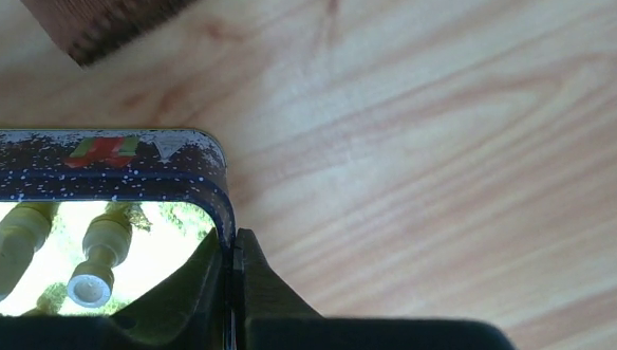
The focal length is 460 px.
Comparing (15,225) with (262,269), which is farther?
(15,225)

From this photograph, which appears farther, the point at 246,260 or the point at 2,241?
the point at 2,241

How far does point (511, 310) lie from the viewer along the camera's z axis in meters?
0.215

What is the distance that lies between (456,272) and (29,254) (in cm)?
16.8

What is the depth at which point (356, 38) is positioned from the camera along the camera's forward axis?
0.155 metres

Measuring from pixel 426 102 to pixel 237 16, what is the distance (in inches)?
2.87

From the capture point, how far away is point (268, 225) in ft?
0.580

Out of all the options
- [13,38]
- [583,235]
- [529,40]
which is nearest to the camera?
[13,38]

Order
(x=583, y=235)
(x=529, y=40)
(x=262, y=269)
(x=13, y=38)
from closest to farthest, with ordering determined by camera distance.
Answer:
(x=262, y=269), (x=13, y=38), (x=529, y=40), (x=583, y=235)

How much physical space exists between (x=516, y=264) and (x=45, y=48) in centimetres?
20.1

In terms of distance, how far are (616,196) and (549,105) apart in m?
0.054

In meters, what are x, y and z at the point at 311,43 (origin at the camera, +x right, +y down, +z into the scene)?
(0.000, -0.044, 0.153)

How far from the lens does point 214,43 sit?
147 mm

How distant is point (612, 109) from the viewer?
183 millimetres

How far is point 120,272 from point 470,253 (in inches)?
5.61

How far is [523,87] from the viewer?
0.173 m

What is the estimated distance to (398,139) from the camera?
17.2cm

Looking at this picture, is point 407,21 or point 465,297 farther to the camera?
point 465,297

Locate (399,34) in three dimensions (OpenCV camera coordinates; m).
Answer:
(0.030, -0.047, 0.157)

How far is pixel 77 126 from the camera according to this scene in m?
0.149

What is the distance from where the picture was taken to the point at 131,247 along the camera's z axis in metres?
0.163

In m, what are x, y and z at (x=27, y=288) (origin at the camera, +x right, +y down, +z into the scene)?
(-0.108, 0.044, 0.162)

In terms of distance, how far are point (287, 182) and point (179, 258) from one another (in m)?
0.051
